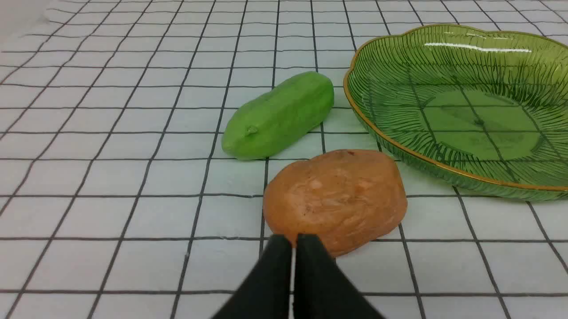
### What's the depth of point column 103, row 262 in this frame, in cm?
It's about 25.6 cm away.

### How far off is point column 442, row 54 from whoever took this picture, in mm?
The camera is 427 mm from point column 442, row 54.

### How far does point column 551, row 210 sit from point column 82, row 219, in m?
0.334 m

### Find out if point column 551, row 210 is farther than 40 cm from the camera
no

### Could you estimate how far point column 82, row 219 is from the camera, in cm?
Roughly 28.3 cm.

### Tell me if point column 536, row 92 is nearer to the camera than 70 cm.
yes

